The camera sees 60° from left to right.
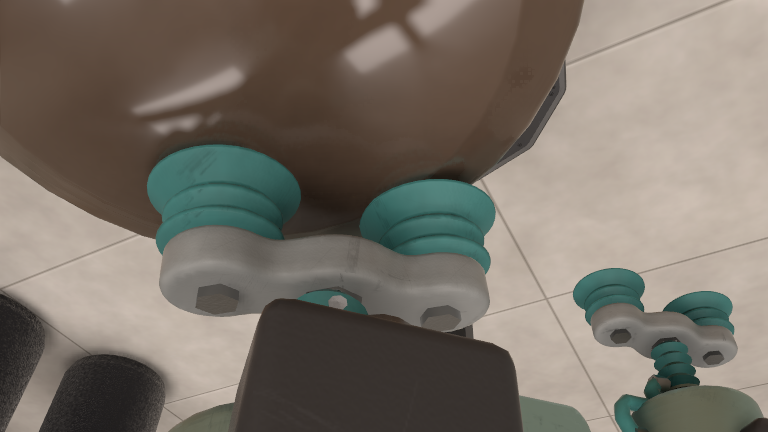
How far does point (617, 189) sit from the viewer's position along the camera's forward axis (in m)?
1.780

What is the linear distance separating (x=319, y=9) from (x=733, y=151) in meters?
1.808

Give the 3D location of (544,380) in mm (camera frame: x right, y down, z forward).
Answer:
(592, 607, 2434)

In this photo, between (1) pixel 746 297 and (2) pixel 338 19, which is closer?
(2) pixel 338 19

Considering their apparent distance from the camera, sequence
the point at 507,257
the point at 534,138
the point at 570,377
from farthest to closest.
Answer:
1. the point at 570,377
2. the point at 507,257
3. the point at 534,138

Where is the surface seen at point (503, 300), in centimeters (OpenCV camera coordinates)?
(38.4, 27.2, 212.2)

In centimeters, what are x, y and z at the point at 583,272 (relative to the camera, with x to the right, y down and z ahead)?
(61.0, 17.3, 201.6)

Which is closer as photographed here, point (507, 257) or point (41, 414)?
point (507, 257)

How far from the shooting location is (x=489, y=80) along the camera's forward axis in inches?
5.23

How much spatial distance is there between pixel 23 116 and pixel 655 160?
5.764 feet

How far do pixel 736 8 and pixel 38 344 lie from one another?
7.484ft

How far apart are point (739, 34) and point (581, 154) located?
17.37 inches

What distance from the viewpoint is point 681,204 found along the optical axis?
1809mm

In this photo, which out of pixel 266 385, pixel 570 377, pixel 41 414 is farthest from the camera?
pixel 41 414

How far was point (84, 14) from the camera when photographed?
0.381ft

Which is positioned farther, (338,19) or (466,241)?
(466,241)

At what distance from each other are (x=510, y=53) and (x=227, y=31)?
0.178 ft

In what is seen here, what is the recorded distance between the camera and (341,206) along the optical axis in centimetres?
15.1

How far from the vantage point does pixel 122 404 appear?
7.511 feet

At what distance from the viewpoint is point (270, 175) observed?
0.452 ft

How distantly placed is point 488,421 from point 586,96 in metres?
1.611

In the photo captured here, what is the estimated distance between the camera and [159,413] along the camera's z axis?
8.048 feet

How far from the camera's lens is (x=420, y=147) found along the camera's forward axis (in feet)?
0.462
